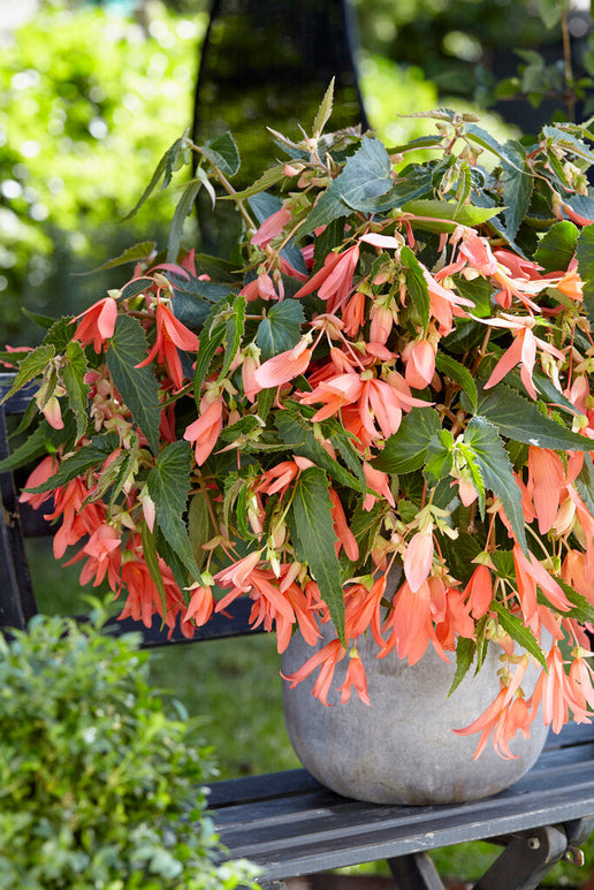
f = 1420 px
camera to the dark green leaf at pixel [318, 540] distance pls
approx. 1.105 metres

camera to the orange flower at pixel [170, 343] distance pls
approx. 1.185 metres

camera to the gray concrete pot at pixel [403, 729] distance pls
approx. 1.317 metres

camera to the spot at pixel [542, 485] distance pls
approx. 1.156 metres

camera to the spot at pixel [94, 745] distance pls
approx. 0.939 metres

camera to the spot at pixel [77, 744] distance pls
approx. 0.937 metres

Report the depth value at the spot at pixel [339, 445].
approx. 1.089 metres

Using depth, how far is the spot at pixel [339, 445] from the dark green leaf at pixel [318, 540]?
approx. 0.078 metres

